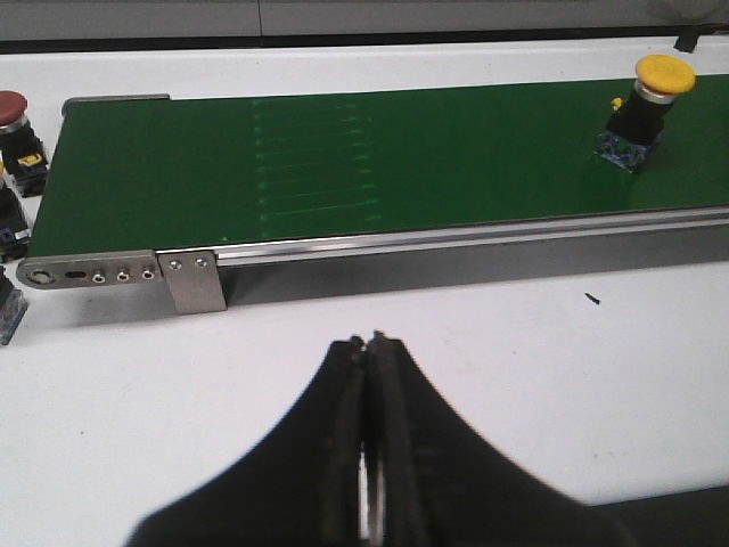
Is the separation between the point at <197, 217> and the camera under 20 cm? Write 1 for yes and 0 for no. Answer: 0
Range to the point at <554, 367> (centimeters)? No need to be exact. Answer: It's 40 cm away.
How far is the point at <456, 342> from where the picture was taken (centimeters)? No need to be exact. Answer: About 41 cm.
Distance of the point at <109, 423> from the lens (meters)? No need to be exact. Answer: About 0.36 m.
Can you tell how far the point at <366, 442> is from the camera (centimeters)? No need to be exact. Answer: That's 10 cm.
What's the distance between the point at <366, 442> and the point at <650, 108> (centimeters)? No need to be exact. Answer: It comes to 38 cm.
